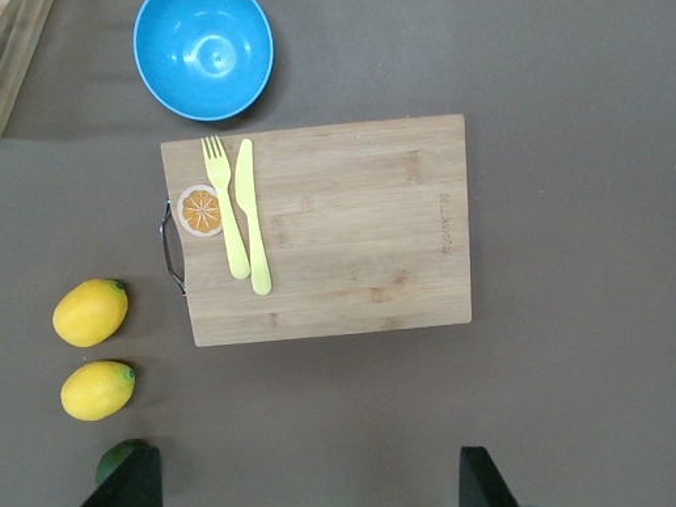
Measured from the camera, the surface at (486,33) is 21.4 inches away.
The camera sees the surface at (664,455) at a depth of 25.4 inches.
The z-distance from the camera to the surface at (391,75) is 21.7 inches.
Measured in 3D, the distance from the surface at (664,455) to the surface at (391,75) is 23.4 inches.
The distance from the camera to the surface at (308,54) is 21.5 inches.
